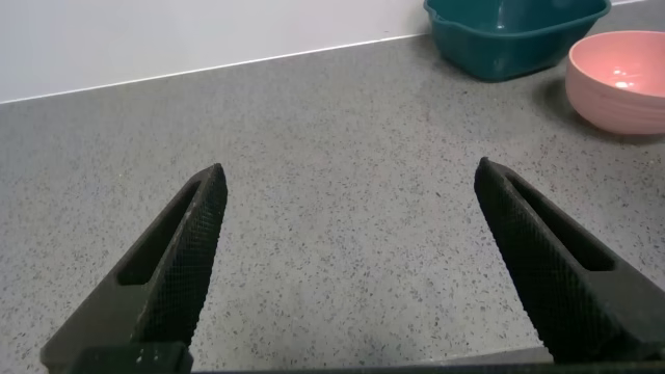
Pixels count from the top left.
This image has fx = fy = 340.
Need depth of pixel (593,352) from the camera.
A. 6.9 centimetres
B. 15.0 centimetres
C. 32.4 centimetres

A

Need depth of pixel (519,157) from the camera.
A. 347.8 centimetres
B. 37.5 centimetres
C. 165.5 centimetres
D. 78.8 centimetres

B

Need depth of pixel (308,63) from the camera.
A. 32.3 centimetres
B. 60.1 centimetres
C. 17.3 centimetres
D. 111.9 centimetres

B

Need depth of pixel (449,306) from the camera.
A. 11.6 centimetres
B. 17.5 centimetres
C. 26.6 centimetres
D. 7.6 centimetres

C

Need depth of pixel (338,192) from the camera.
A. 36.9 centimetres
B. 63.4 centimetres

A

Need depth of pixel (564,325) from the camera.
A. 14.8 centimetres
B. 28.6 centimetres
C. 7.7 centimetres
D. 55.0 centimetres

C

